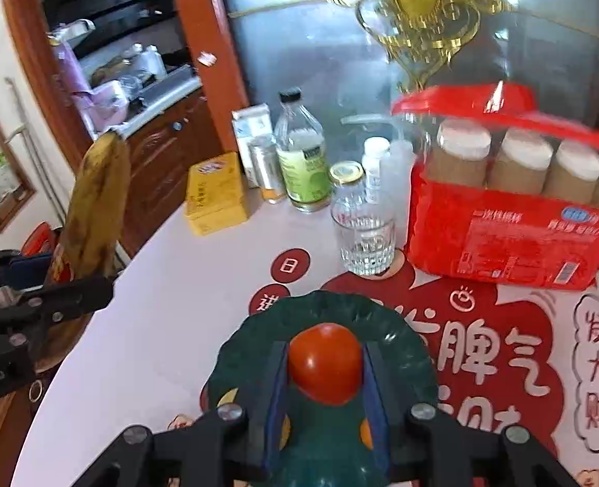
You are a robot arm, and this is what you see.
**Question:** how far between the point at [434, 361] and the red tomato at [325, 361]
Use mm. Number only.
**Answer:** 262

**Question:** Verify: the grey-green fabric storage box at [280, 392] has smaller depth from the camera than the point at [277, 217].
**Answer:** not in this picture

